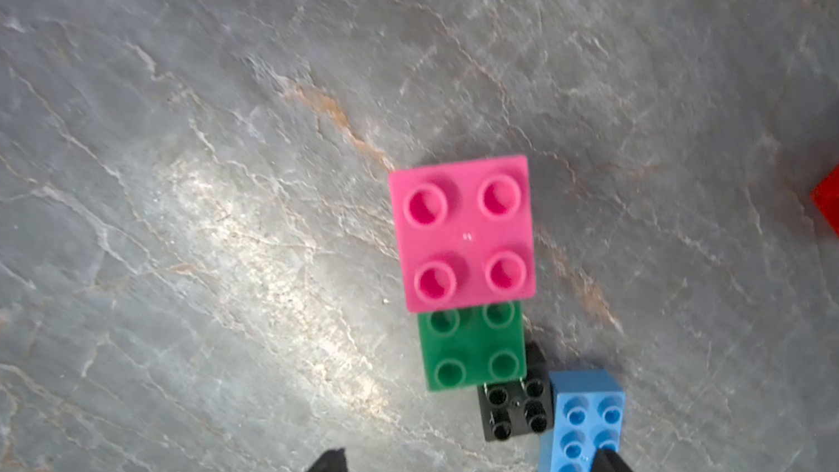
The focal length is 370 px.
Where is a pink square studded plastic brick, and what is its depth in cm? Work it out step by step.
Pixel: (460, 205)
Edge pixels: (456, 163), (475, 304)
Apparent size = sqrt((475 - 456)^2 + (304 - 163)^2) = 142 px
Physical size: about 3.0 cm
Distance = focal length * physical size / apparent size = 370 * 3.0 / 142 = 7.8 cm
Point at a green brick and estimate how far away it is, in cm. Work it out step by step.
Pixel: (472, 339)
Edge pixels: (423, 352), (523, 339)
Apparent size = sqrt((523 - 423)^2 + (352 - 339)^2) = 101 px
Physical size: about 3.0 cm
Distance = focal length * physical size / apparent size = 370 * 3.0 / 101 = 11.0 cm
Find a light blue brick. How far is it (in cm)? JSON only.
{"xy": [590, 397], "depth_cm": 16.6}
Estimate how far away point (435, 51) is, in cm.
14.6
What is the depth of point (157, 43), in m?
0.137
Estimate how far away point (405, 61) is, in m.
0.146
